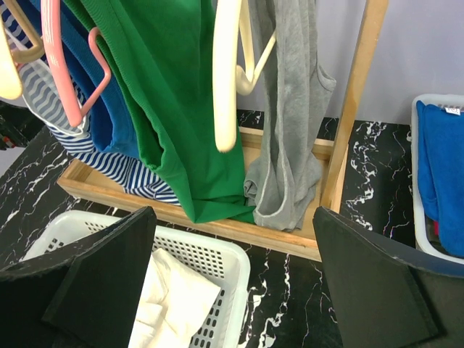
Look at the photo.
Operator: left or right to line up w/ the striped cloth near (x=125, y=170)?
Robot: left
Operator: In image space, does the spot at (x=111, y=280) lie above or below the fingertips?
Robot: Below.
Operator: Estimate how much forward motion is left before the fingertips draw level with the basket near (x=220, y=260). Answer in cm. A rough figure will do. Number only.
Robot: 10
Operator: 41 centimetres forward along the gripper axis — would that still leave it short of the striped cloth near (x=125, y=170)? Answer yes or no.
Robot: No.
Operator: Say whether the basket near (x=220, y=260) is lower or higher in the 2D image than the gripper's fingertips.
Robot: Lower.
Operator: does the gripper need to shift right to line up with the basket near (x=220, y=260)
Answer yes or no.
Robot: No.
